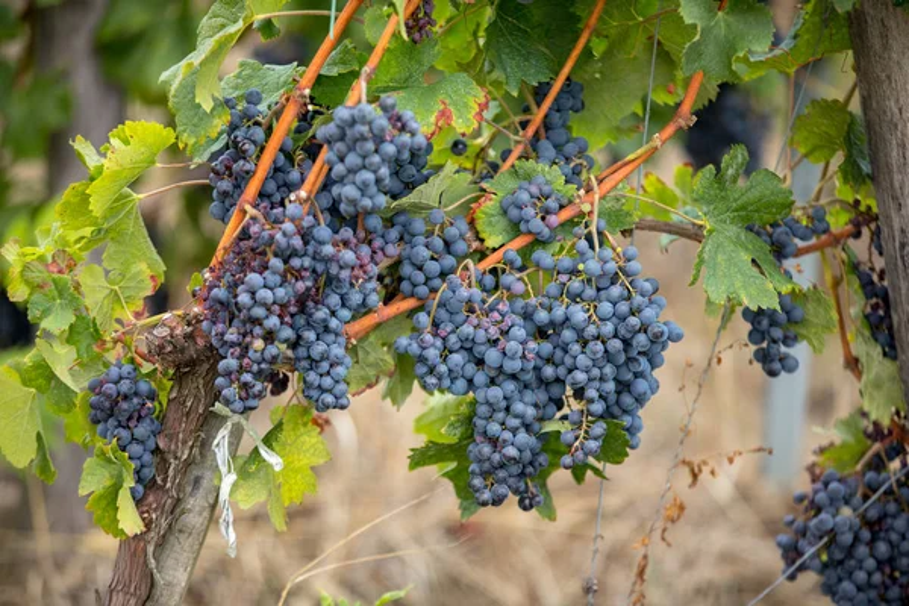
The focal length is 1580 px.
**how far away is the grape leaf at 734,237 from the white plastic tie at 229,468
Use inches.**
15.5

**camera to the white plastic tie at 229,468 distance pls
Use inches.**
44.0

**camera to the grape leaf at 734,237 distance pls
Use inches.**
44.3

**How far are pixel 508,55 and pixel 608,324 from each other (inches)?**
8.7

